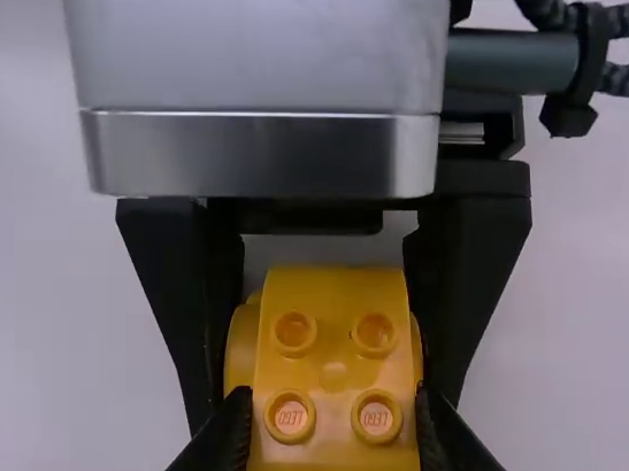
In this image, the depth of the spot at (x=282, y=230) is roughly 161 millimetres.
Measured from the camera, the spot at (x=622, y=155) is 209 millimetres away.
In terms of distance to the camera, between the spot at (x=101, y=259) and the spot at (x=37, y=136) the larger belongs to the spot at (x=37, y=136).
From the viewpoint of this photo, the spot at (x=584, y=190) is 197 millimetres away.
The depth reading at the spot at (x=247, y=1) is 63 millimetres.
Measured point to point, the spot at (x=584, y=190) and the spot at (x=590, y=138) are 36 millimetres apart.
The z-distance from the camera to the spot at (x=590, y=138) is 215 millimetres.
